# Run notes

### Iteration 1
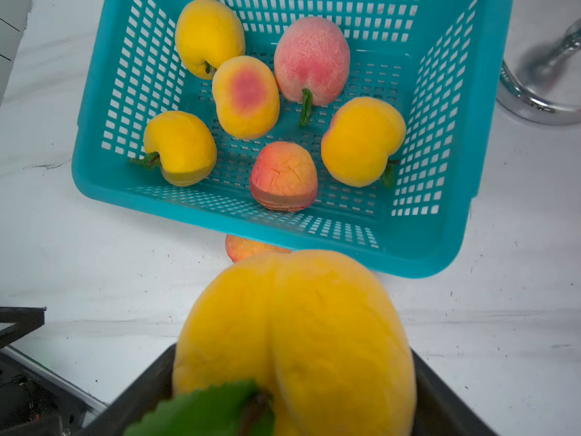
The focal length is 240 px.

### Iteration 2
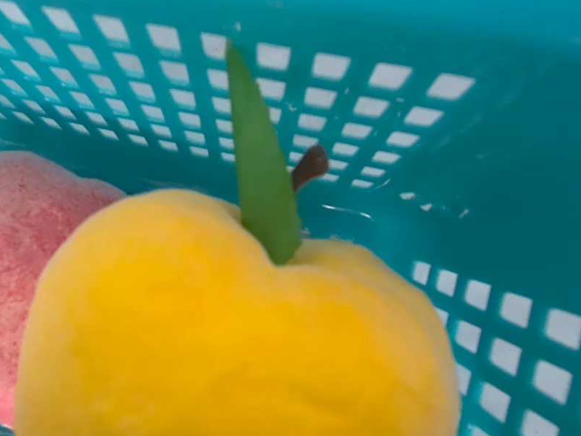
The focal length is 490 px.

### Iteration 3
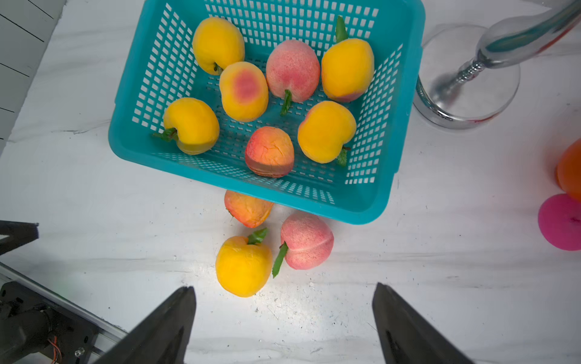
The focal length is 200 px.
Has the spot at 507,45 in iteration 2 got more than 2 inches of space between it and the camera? Yes
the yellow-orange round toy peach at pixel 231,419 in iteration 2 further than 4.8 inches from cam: No
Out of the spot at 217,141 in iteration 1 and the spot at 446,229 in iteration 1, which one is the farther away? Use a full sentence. In terms of distance to the camera, between the spot at 217,141 in iteration 1 and the spot at 446,229 in iteration 1 the larger belongs to the spot at 217,141 in iteration 1.
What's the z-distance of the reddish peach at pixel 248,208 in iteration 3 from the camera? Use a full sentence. Relative to the camera, the reddish peach at pixel 248,208 in iteration 3 sits at a depth of 10.9 inches.
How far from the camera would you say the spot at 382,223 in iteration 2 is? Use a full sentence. From where the picture was taken, the spot at 382,223 in iteration 2 is about 6.8 inches away.
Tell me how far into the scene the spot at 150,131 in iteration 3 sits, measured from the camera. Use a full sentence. From the lens, the spot at 150,131 in iteration 3 is about 12.0 inches away.
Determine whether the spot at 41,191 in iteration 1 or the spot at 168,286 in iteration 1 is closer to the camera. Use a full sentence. Measured from the camera, the closer of the spot at 41,191 in iteration 1 and the spot at 168,286 in iteration 1 is the spot at 168,286 in iteration 1.
